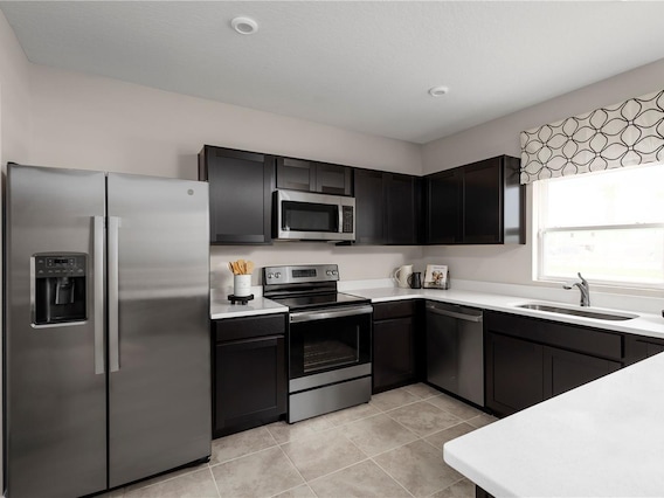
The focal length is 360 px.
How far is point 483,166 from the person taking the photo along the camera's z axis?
10.5ft

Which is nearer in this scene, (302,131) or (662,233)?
(662,233)

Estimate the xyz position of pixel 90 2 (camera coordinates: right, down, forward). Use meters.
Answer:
(-1.25, -1.28, 1.91)

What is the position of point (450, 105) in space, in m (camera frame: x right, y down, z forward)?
(1.05, -1.27, 3.13)

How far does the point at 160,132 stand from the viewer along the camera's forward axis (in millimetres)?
2943

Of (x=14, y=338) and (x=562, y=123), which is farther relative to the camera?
(x=562, y=123)

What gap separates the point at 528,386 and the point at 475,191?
67.3 inches

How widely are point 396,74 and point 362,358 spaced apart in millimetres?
2257

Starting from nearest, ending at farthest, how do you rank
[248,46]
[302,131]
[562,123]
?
[248,46], [562,123], [302,131]

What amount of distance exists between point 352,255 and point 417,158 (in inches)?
59.9

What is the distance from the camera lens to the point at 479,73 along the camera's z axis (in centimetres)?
254

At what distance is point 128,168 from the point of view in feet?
9.32

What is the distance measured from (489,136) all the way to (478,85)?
34.7 inches

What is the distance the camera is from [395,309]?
3.27m

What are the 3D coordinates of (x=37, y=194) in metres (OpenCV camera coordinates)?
(-1.47, -0.27, 1.86)

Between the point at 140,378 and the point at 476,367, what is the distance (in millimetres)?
2403

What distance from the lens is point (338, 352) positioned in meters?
2.97

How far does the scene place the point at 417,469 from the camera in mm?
2143

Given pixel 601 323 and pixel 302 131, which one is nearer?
pixel 601 323

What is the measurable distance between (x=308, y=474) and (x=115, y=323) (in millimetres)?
1398

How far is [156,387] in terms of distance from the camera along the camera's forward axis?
2.13 m

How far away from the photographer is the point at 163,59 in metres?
2.45

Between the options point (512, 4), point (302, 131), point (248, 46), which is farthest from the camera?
point (302, 131)
